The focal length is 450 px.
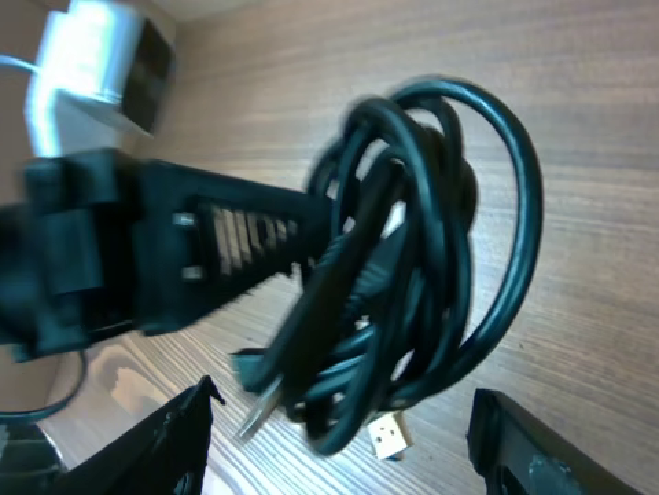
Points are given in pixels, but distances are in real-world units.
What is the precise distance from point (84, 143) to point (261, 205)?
0.08 m

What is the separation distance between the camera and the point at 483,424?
0.09m

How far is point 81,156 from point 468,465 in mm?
331

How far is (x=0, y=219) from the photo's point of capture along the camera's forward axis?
16.5 centimetres

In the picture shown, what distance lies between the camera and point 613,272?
0.31 metres

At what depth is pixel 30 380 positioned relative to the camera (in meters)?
0.79

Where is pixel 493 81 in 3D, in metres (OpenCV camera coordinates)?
(0.152, -0.153, 0.404)

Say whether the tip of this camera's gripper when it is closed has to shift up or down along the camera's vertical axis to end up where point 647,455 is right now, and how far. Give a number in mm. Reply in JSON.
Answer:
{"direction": "down", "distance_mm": 97}

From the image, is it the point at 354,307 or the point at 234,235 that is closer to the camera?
the point at 354,307

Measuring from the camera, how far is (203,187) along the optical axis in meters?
0.17

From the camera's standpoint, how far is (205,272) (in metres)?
0.17

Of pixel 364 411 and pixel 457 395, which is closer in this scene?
pixel 364 411

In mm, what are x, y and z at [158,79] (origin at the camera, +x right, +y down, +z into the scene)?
(-74, -73, 196)

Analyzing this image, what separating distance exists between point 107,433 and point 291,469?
0.37 m

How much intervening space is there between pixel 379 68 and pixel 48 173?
42.5 centimetres

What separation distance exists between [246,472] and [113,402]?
12.08 inches

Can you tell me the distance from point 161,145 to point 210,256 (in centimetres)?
68.6

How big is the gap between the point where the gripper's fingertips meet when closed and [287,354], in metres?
0.03

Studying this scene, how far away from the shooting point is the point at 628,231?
30.7cm

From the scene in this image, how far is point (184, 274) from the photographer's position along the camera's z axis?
0.540ft

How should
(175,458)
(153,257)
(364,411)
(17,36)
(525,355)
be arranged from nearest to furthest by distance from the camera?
(175,458)
(364,411)
(153,257)
(525,355)
(17,36)

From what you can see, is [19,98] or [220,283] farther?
[19,98]

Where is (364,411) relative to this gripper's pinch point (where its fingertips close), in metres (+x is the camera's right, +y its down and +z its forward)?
(0.005, 0.007, 0.018)

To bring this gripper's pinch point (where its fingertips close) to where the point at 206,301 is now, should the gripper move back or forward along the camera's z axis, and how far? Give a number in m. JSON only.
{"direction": "forward", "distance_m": 0.073}

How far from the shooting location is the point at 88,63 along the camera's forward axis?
168 mm

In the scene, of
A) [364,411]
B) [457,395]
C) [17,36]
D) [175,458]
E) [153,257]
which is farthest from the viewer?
[17,36]

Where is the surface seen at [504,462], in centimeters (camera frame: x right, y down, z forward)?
(3.2, 3.9, 7.9)
